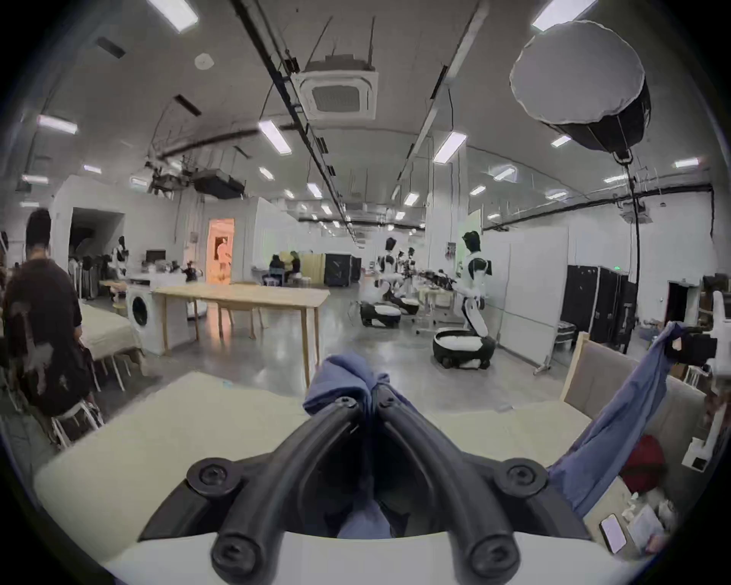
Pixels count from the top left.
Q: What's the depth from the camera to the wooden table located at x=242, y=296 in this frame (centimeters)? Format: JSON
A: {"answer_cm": 159.4}
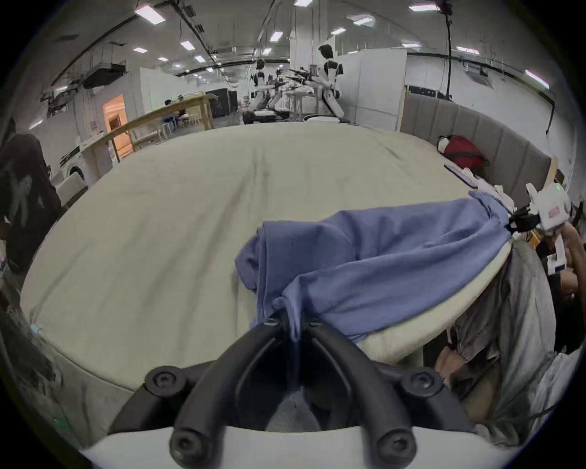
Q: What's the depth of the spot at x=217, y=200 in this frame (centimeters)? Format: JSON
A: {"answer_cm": 23.2}
